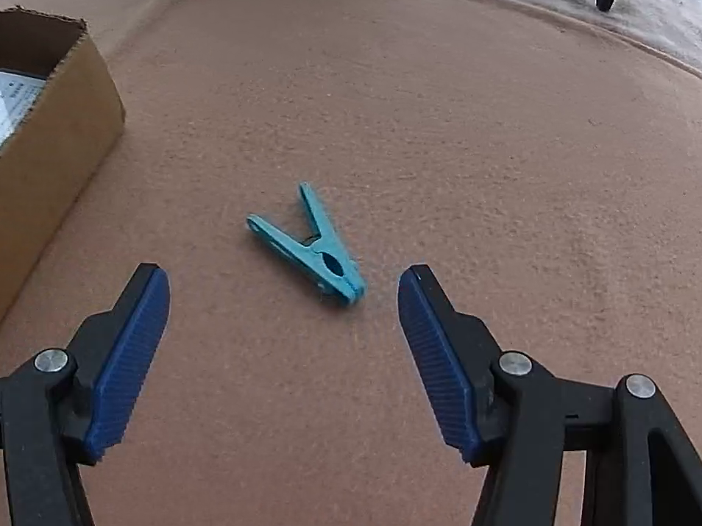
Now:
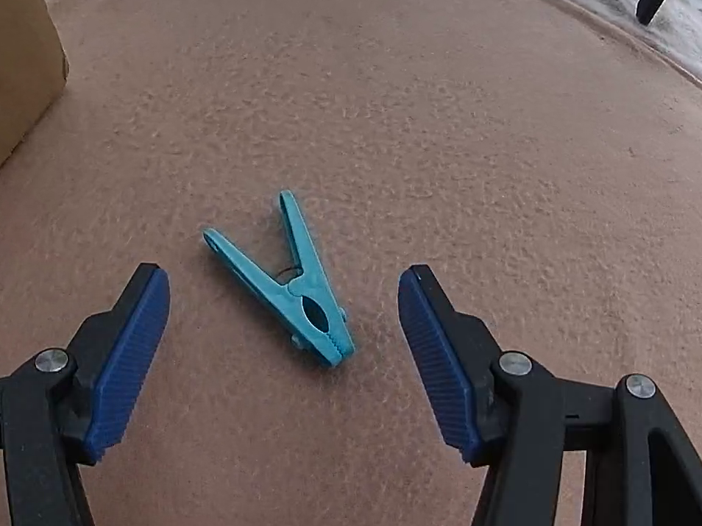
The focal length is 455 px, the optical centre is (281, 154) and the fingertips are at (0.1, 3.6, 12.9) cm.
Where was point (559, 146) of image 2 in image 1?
[526, 126]
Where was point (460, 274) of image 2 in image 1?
[444, 230]
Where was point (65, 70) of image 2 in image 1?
[123, 114]
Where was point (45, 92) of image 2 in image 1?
[110, 132]
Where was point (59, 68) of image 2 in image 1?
[119, 112]
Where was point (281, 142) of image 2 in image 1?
[298, 150]
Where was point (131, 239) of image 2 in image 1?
[192, 232]
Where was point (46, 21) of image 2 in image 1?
[107, 78]
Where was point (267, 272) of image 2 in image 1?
[296, 239]
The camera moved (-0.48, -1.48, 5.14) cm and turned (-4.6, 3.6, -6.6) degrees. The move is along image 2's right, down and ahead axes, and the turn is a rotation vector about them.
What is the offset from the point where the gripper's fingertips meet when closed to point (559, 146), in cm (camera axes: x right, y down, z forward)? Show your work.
Same point in image 1: (526, 126)
Lens distortion: too large to triangulate
Estimated depth ≈ 16.9 cm
Right of the camera ≈ 11.9 cm
Down from the camera ≈ -0.3 cm
From the fingertips = (right, down, depth) − fingertips = (11.9, -0.3, 16.9) − (0.1, 3.6, 12.9) = (11.8, -3.9, 4.0) cm
Between the fingers? no
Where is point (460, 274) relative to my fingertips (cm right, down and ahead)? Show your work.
Same point in image 1: (444, 230)
Lens distortion: large, but it has little effect on this depth
Without the rotation = (444, 230) rotated by (4.6, -3.6, 6.6) degrees = (403, 208)
Parallax in y = 208 − 274 = -66 px
Pixels from centre = 208 − 154 = 54 px
Depth = (focal length × move down − pixels from centre × move ahead) ÷ parallax = (455 × (-1.48) − 54 × 5.14) ÷ (-66) = (-673.4 − 277.56) ÷ (-66) = -950.96 ÷ (-66) = 14.4 cm
Right of the camera ≈ 6.1 cm
Down from the camera ≈ 4.1 cm
From the fingertips = (right, down, depth) − fingertips = (6.1, 4.1, 14.4) − (0.1, 3.6, 12.9) = (6.0, 0.5, 1.5) cm
Between the fingers? no
